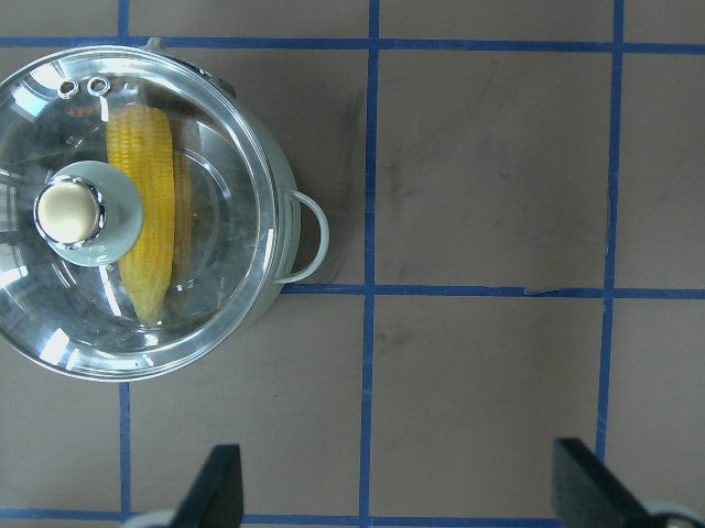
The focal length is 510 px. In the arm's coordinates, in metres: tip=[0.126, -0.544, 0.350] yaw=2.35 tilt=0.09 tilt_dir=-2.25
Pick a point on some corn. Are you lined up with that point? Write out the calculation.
Corn: pixel (138, 132)
Where the gripper would land: (372, 319)
Offset right in the image ≈ -0.186 m
Offset up in the image ≈ 0.164 m
Image right, in the arm's axes = (cos(yaw), sin(yaw)) = (cos(2.35), sin(2.35)) = (-0.703, 0.711)
Image up, in the arm's axes = (-sin(yaw), cos(yaw)) = (-0.711, -0.703)
Move = offset right × image right + offset up × image up = -0.186 × (-0.703, 0.711) + 0.164 × (-0.711, -0.703) = (0.014, -0.248) m
New position = tip + move = (0.126, -0.544) + (0.014, -0.248) = (0.140, -0.792) m
Distance to move = √(0.014² + (-0.248)²) = 0.248 m
Lined up (within 0.02 m)? 0.248 ≥ 0.02, so no
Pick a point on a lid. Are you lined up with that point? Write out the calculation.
Lid: pixel (138, 204)
Where the gripper would land: (372, 319)
Offset right in the image ≈ -0.158 m
Offset up in the image ≈ 0.100 m
Image right, in the arm's axes = (cos(yaw), sin(yaw)) = (cos(2.35), sin(2.35)) = (-0.703, 0.711)
Image up, in the arm's axes = (-sin(yaw), cos(yaw)) = (-0.711, -0.703)
Move = offset right × image right + offset up × image up = -0.158 × (-0.703, 0.711) + 0.100 × (-0.711, -0.703) = (0.040, -0.183) m
New position = tip + move = (0.126, -0.544) + (0.040, -0.183) = (0.166, -0.727) m
Distance to move = √(0.040² + (-0.183)²) = 0.187 m
Lined up (within 0.02 m)? 0.187 ≥ 0.02, so no
